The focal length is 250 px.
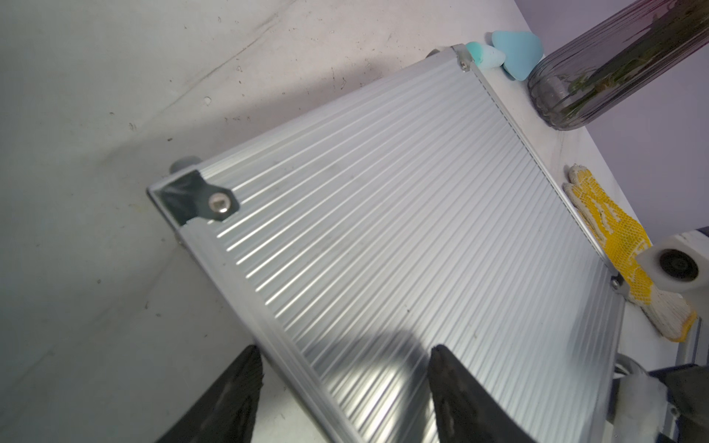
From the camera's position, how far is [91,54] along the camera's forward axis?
132 mm

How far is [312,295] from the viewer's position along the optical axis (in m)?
0.09

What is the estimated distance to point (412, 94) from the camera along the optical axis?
0.14m

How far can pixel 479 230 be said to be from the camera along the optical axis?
13.1 centimetres

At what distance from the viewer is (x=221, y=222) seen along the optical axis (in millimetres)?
81

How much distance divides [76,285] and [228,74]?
0.437 feet

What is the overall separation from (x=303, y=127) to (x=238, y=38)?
12.2 cm

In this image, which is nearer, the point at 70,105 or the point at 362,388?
the point at 362,388

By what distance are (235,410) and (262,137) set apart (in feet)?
0.28

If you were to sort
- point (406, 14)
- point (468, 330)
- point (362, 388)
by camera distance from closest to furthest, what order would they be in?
point (362, 388), point (468, 330), point (406, 14)

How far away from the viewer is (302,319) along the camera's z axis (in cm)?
8.1

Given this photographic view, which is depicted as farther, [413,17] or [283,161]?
[413,17]

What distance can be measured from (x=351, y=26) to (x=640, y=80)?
0.34m

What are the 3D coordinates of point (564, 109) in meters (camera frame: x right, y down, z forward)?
(0.286, -0.136, 0.330)

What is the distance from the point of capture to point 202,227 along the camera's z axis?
0.256 ft

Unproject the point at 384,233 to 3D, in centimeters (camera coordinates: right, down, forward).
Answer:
(1.5, 0.6, 10.5)

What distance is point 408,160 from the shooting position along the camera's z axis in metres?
0.12

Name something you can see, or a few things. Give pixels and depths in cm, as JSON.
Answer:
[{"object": "ribbed lid", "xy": [383, 230], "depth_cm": 10.5}]
